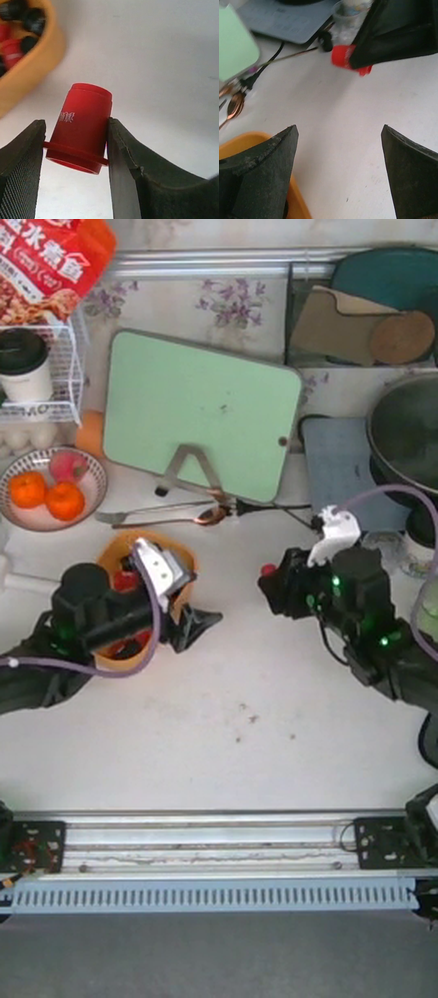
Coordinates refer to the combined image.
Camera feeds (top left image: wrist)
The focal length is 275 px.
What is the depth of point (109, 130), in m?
0.129
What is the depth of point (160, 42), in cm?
30.6
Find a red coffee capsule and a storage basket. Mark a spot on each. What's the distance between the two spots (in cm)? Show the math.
Red coffee capsule: at (79, 127), depth ≈ 14.0 cm
Storage basket: at (28, 75), depth ≈ 31.0 cm
Offset in the image plane ≈ 6.7 cm
Depth offset = 31.0 − 14.0 = 17.0 cm
Total distance = √(offset in the image plane² + depth offset²) = √(6.7² + 17.0²) = 18.3 cm
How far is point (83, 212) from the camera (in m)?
0.276
